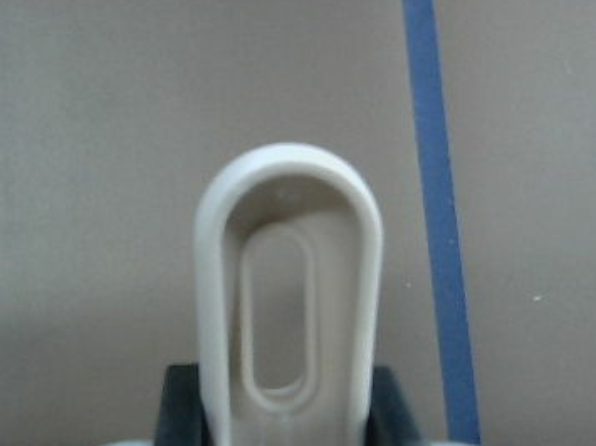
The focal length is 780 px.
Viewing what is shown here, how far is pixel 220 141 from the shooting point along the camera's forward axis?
0.727 feet

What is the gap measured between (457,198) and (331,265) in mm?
89

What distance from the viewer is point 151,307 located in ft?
0.698

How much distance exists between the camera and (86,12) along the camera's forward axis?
220 mm

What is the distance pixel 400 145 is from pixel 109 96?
85 millimetres

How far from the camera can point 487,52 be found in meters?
0.239

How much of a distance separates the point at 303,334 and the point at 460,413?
1.99 inches

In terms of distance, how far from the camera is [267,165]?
0.446ft

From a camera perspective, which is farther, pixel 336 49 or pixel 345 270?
pixel 336 49

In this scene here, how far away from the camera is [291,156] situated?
5.41 inches

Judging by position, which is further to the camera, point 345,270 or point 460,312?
point 460,312

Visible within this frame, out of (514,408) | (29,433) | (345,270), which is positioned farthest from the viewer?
(514,408)

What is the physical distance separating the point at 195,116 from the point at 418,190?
0.068 metres

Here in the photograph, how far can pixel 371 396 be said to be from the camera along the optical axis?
0.142 m

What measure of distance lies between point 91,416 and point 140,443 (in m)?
0.095

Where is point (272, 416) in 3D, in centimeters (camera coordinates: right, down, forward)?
(-0.5, 4.0, 15.8)

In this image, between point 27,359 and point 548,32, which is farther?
point 548,32

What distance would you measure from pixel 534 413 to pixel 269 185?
129 mm

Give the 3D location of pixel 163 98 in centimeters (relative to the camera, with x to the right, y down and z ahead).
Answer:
(-3.8, -3.6, 22.0)

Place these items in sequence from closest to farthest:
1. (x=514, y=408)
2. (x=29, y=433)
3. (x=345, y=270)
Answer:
(x=345, y=270) < (x=29, y=433) < (x=514, y=408)

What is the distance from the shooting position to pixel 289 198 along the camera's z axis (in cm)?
14.5

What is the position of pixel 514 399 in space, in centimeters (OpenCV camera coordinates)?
(6.1, 5.0, 22.7)

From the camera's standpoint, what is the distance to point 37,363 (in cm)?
20.6
